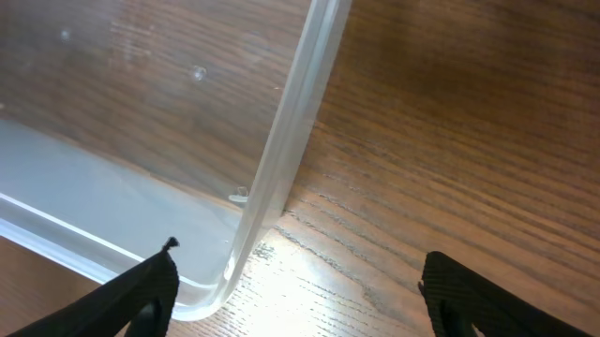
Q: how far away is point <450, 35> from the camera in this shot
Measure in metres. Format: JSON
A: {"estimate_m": 0.176}
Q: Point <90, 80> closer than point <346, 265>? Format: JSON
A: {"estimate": false}
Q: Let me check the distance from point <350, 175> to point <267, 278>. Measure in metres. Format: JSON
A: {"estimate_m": 0.090}
